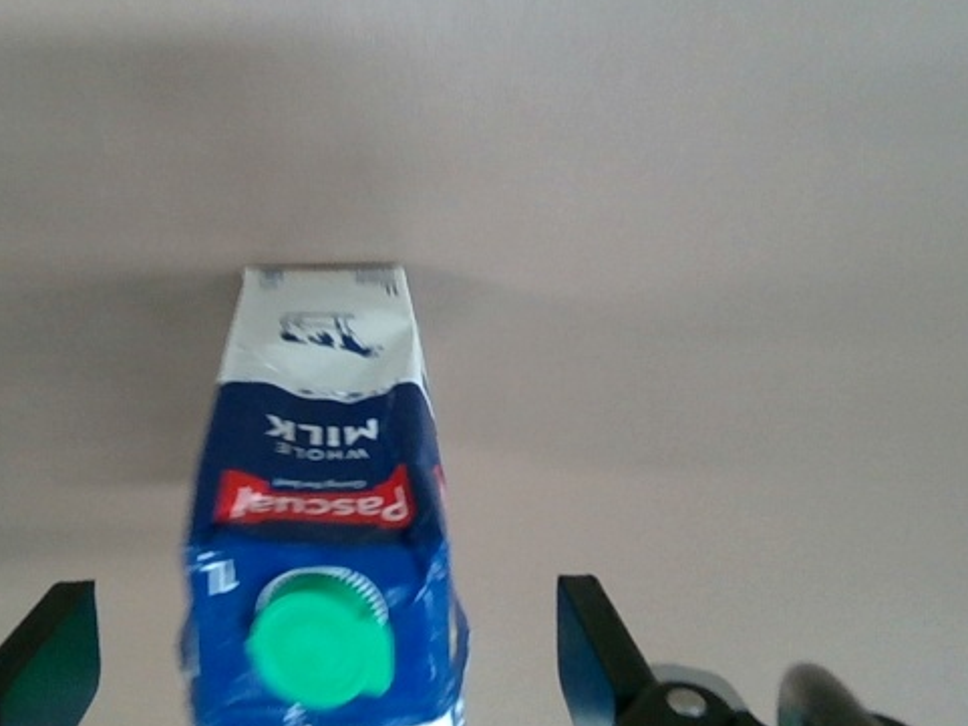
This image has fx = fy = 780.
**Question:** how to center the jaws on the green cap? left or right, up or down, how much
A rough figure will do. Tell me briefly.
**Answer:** Correction is 0 cm to the left and 2 cm down.

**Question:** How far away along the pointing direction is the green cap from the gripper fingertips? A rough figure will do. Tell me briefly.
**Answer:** That'd be 2 cm.

